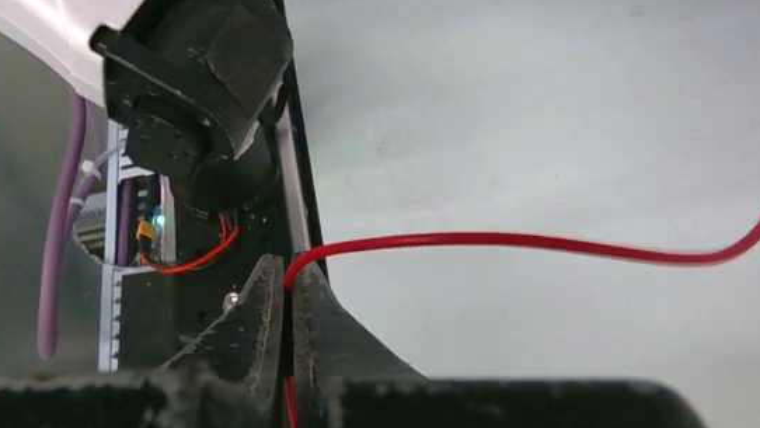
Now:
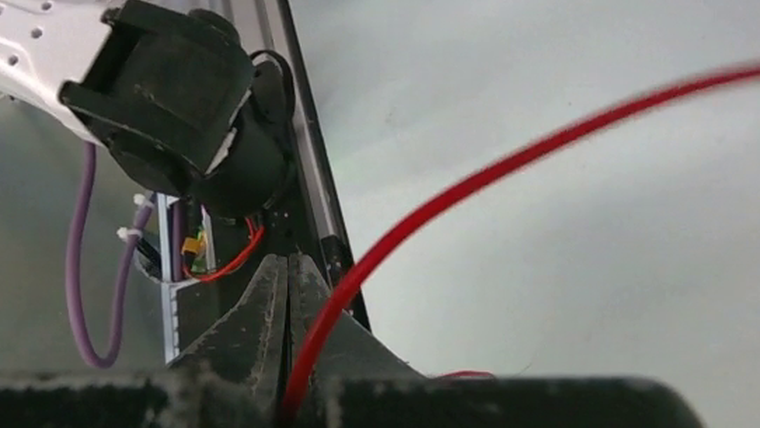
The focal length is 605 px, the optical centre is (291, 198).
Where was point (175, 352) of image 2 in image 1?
[115, 343]
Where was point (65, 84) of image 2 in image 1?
[99, 28]
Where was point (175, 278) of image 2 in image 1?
[121, 262]
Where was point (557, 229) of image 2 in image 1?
[536, 289]
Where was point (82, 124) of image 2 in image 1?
[102, 76]
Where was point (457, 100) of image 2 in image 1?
[451, 144]
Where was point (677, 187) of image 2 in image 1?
[645, 272]
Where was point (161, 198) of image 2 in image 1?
[113, 170]
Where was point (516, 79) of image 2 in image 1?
[510, 138]
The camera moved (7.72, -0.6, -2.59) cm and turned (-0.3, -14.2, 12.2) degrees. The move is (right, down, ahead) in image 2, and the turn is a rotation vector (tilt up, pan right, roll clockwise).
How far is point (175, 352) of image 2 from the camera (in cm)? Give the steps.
In image 1: (115, 343)
Lens distortion: small
With the camera's turn undone = (115, 343) rotated by (0.3, 14.2, -12.2) degrees = (301, 352)
Disparity in x = 301 - 175 = 126 px
Pixels from centre = 301 - 291 = 10 px
Depth = (focal length · move right - pixels from centre · move ahead) / disparity = (605 · 7.72 - 10 · (-2.59)) / 126 = (4670.6 - (-25.9)) / 126 = 4696.5 / 126 = 37.3 cm
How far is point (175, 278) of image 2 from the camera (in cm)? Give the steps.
In image 1: (121, 262)
Lens distortion: small
With the camera's turn undone = (121, 262) rotated by (0.3, 14.2, -12.2) degrees = (290, 274)
Disparity in x = 290 - 175 = 115 px
Pixels from centre = 290 - 291 = -1 px
Depth = (focal length · move right - pixels from centre · move ahead) / disparity = (605 · 7.72 - (-1) · (-2.59)) / 115 = (4670.6 - 2.59) / 115 = 4668.01 / 115 = 40.6 cm
